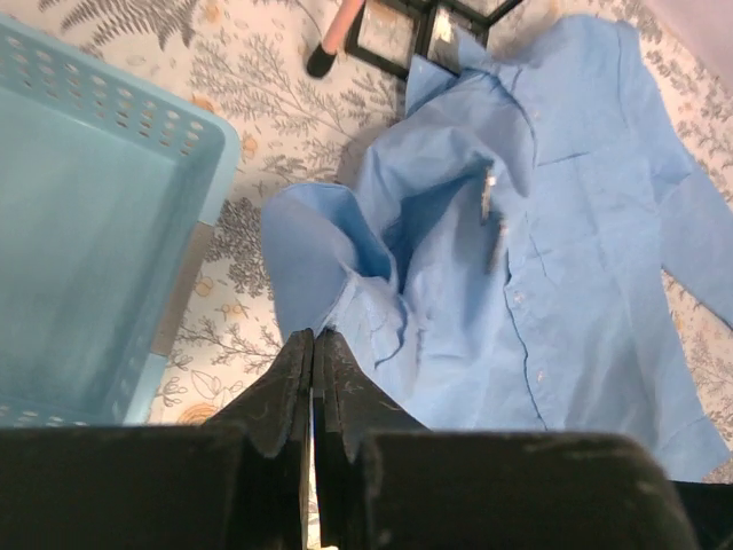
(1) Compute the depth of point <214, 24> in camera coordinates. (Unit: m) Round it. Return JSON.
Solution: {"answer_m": 0.38}
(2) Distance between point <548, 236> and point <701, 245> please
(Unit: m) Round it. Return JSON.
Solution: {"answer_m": 0.27}
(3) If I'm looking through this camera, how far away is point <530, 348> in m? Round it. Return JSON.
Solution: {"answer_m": 0.49}
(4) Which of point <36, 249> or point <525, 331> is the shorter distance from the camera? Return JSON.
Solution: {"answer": "point <36, 249>"}
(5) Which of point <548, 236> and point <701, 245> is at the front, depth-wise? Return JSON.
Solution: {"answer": "point <548, 236>"}
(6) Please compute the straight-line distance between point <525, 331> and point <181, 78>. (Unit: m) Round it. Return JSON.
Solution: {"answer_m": 0.38}
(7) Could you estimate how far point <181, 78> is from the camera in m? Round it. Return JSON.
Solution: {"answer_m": 0.36}
